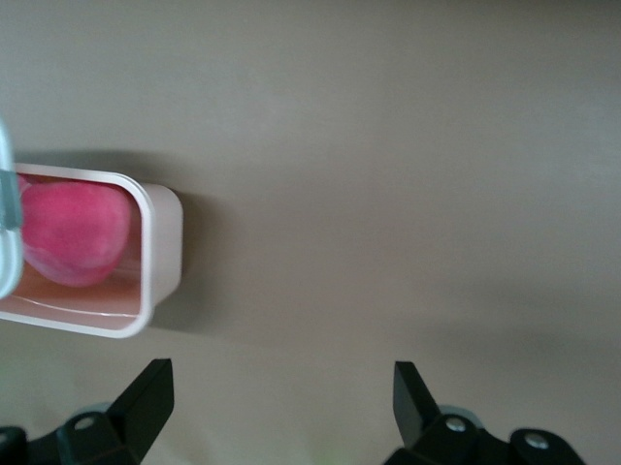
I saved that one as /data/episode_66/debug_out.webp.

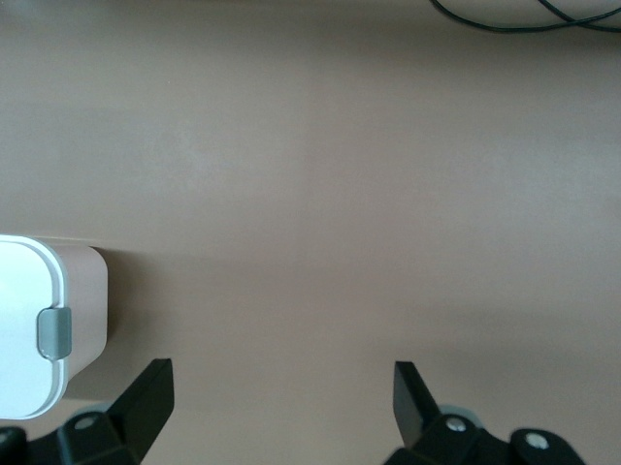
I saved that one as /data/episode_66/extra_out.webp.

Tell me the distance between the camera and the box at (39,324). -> It's 452 millimeters away.
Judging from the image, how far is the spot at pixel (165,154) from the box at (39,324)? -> Approximately 296 millimeters.
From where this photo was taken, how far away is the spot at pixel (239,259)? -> The camera is 603 millimeters from the spot at pixel (239,259).
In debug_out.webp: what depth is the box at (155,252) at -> Its depth is about 521 millimeters.
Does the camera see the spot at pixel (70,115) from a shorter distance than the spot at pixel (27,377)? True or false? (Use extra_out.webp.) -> false
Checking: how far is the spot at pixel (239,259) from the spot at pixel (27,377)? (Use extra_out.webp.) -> The distance is about 308 millimeters.
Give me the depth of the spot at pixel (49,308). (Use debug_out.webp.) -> That's 585 millimeters.
